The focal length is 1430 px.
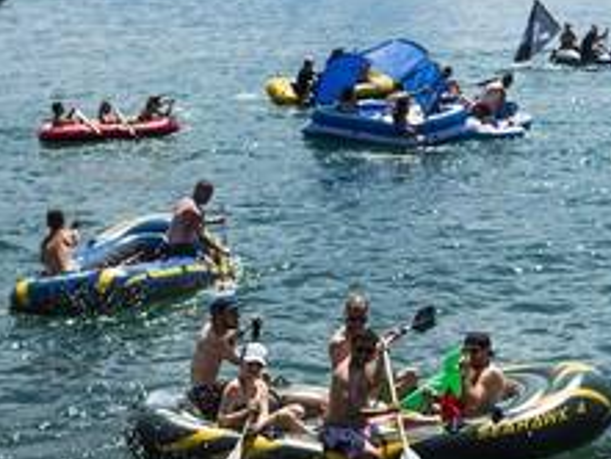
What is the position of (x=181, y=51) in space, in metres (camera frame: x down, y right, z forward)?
(-9.52, -6.55, 77.36)

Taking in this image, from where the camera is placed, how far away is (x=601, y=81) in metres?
55.8

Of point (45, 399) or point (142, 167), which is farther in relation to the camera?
point (142, 167)

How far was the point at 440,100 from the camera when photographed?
137 ft

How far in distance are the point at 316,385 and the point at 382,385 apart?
2.51 m

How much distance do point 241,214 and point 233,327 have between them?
47.4 feet

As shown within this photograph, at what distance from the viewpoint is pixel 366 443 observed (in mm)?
16605

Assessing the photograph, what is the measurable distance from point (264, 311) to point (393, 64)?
19.7 meters

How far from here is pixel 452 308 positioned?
2409 centimetres

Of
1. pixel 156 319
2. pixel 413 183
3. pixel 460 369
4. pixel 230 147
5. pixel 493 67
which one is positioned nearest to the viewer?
pixel 460 369

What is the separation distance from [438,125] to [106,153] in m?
9.24

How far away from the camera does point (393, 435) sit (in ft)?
54.9

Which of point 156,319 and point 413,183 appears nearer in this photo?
point 156,319

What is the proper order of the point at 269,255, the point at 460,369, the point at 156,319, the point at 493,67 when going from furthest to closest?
the point at 493,67 → the point at 269,255 → the point at 156,319 → the point at 460,369

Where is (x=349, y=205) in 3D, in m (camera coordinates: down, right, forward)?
(-0.54, 1.03, 32.91)

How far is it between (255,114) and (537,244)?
21.7m

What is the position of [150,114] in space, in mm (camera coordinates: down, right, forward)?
(-3421, -4547, 43310)

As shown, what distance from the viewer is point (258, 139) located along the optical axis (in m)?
43.2

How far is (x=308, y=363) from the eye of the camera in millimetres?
21353

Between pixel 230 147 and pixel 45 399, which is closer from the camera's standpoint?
pixel 45 399

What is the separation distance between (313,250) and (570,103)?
2306 cm

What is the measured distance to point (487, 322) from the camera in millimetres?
23174

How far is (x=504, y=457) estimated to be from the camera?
1686cm
